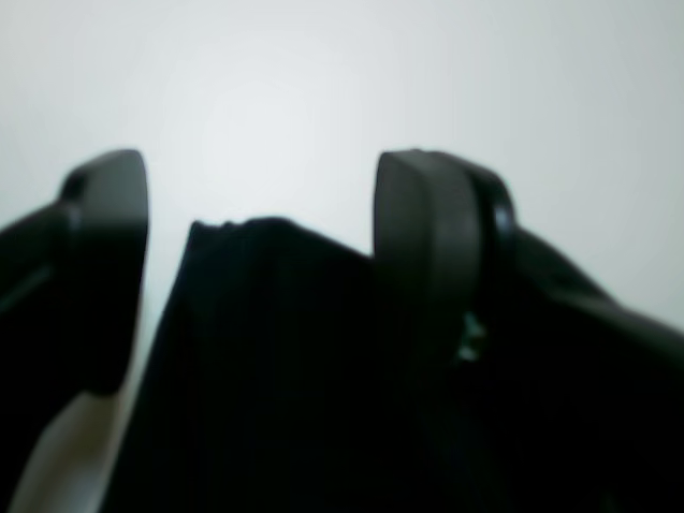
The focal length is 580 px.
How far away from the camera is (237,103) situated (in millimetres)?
158

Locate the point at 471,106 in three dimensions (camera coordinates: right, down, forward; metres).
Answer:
(0.037, -0.044, 0.172)

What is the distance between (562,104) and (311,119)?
0.075m

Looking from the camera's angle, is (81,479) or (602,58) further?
(602,58)

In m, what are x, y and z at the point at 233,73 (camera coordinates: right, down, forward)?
(-0.031, -0.052, 0.160)

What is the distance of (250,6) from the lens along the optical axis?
0.544ft

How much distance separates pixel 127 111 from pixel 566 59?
131 mm

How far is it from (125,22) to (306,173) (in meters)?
0.068

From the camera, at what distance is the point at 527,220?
0.167 metres

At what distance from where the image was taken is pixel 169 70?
0.156 metres

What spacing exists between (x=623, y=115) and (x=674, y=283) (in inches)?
1.99

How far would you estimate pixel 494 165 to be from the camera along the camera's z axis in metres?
0.169

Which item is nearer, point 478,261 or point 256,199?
point 478,261

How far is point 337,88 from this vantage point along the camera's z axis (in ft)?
0.543

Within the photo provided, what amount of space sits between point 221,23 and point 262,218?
0.198 feet

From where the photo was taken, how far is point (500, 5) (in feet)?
0.598

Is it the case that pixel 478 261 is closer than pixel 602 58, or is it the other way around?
pixel 478 261

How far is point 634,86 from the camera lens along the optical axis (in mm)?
185

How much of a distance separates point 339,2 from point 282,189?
2.44 inches

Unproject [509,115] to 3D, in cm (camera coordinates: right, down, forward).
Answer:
(4.8, -4.1, 17.4)

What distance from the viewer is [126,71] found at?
0.154m
